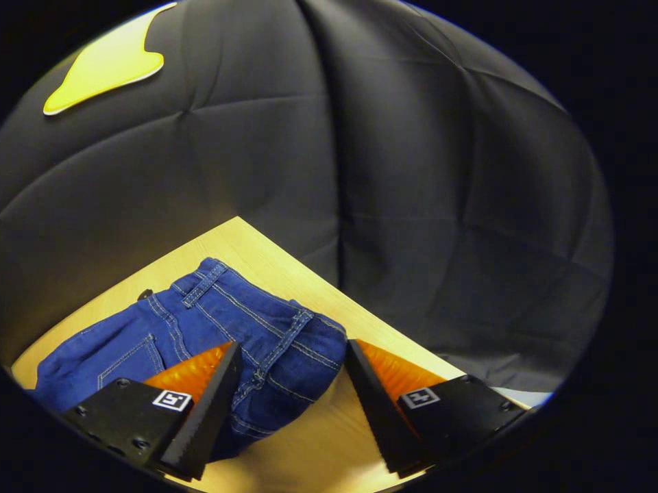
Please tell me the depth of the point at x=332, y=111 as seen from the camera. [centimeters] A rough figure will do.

39

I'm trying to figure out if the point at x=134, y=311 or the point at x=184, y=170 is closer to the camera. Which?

point at x=134, y=311

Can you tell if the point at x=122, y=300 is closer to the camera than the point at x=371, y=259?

yes

